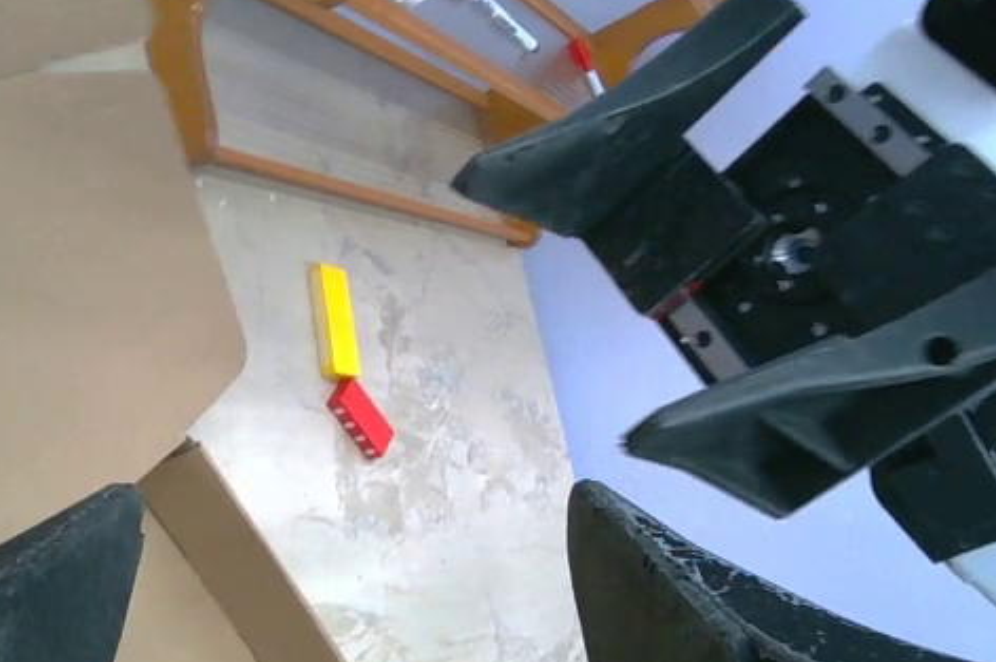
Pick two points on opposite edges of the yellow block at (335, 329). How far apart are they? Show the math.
True size: about 8.9 cm
Edge pixels: (327, 265), (342, 377)
Apparent size = sqrt((342 - 327)^2 + (377 - 265)^2) = 113 px
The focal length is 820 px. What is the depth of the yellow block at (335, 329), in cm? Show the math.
Depth = focal length * true size / apparent size = 820 * 8.9 / 113 = 64.6 cm
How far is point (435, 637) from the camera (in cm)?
62.7
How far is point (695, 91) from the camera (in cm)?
25.6
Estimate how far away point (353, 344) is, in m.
0.626
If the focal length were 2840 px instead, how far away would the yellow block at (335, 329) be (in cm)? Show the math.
Depth = focal length * true size / apparent size = 2840 * 8.9 / 113 = 223.7 cm
